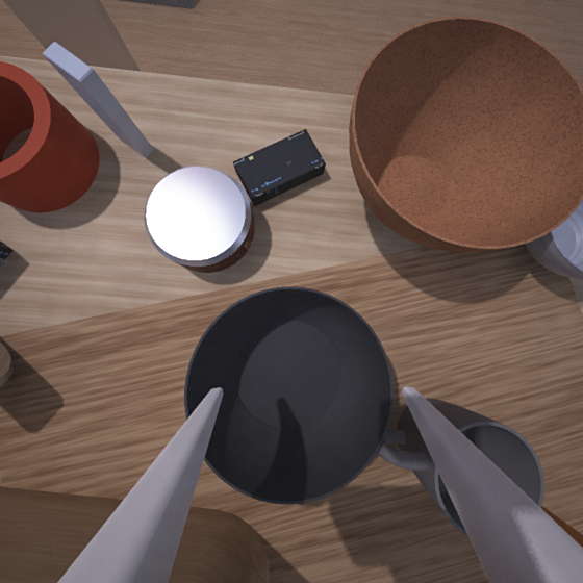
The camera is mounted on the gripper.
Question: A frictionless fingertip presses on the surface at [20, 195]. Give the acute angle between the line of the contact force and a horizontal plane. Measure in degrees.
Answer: 0

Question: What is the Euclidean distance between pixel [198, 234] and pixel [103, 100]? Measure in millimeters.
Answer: 111

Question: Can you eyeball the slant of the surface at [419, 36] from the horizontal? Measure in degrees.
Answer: 84

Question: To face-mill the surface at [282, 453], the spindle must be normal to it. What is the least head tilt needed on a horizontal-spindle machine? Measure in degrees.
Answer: 33

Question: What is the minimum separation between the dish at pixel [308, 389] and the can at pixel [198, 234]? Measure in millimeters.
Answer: 41

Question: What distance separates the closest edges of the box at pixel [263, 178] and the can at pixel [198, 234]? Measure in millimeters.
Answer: 4

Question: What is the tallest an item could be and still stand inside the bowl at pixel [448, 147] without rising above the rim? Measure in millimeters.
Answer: 76

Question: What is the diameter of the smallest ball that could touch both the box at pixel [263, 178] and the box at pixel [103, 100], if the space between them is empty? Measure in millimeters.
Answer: 81

